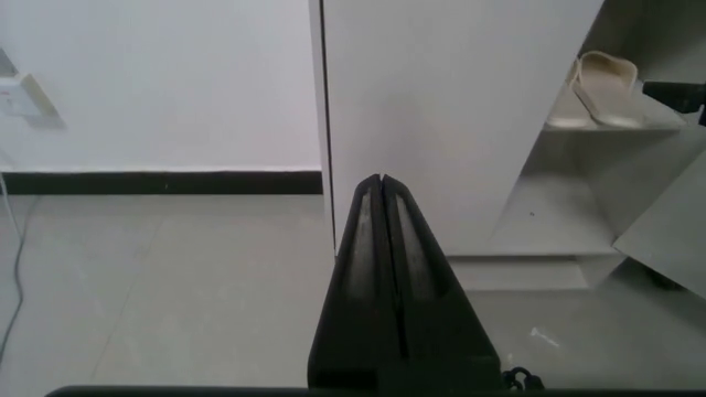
> Pixel (x=52, y=141) further away than pixel (x=600, y=71)?
1. No
2. Yes
2
> Kindly provide the distance between pixel (x=36, y=47) and the grey floor at pixel (x=164, y=287).
1. 376 millimetres
2. 228 millimetres
3. 1024 millimetres
4. 621 millimetres
1
> depth check: pixel (x=653, y=367) beyond pixel (x=139, y=222)?
1. No
2. Yes
1
> Is the separation between the grey floor at pixel (x=164, y=287) and the camera under 1000 millimetres?
1. Yes
2. No
1
